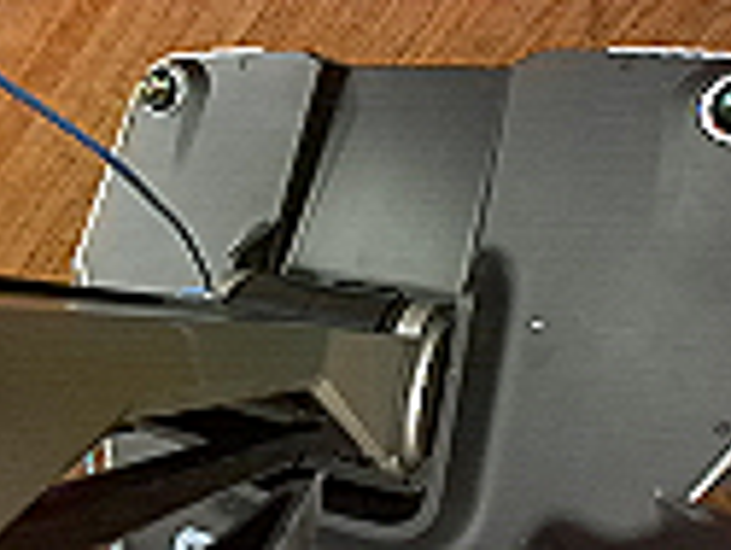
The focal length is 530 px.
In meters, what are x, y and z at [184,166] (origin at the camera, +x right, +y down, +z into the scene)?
(-0.183, -0.110, 0.554)

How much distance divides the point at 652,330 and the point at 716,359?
0.046 meters

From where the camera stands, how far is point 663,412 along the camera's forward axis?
1.175 feet

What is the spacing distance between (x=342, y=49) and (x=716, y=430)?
72.1 cm

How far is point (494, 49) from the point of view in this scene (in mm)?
732

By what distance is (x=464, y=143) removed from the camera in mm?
488

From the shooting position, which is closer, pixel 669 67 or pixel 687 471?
pixel 687 471

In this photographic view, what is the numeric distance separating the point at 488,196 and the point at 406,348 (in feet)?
0.569

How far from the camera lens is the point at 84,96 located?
1027 millimetres

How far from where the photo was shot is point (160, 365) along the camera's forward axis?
0.571 feet

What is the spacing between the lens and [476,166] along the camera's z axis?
18.70 inches

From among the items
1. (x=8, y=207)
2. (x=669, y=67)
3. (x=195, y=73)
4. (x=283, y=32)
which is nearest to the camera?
(x=669, y=67)

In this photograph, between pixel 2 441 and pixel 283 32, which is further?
pixel 283 32

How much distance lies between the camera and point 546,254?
1.327 feet

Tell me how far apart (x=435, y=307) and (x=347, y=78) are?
0.310 meters

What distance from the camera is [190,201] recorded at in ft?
1.775

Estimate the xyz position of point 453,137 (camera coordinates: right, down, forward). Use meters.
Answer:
(0.083, -0.130, 0.495)

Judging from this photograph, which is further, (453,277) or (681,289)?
(453,277)

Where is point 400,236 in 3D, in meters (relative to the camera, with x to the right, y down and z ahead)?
(0.033, -0.035, 0.480)

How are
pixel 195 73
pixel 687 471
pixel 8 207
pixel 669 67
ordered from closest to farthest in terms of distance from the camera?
pixel 687 471 → pixel 669 67 → pixel 195 73 → pixel 8 207

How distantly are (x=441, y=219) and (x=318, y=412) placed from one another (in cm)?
24.2

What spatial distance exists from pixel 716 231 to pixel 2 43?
1.298 meters

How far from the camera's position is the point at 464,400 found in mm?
393
